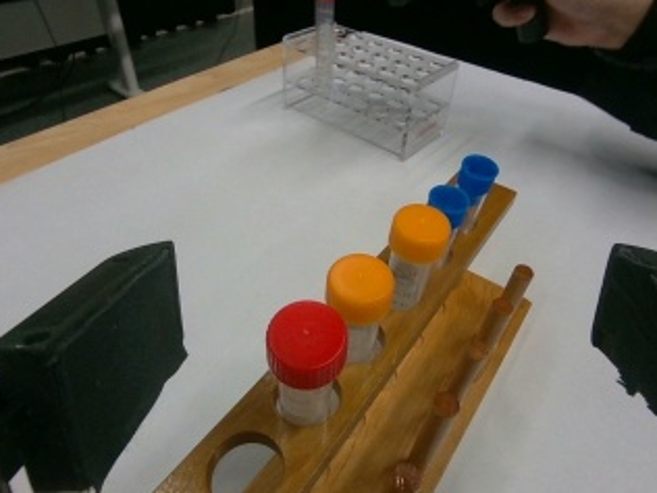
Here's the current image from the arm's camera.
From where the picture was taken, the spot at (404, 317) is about 18 cm away.
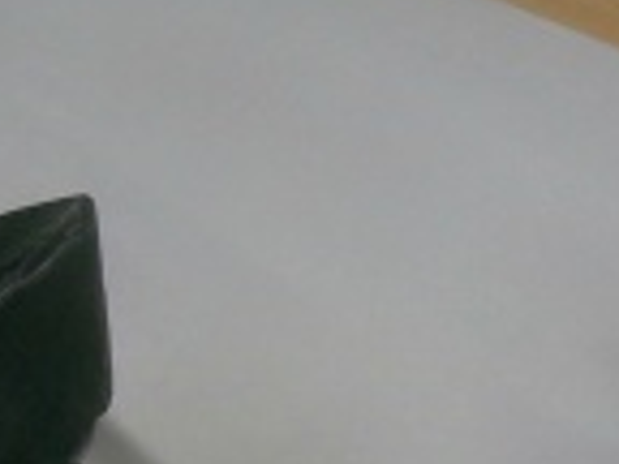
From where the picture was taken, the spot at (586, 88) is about 41 cm away.
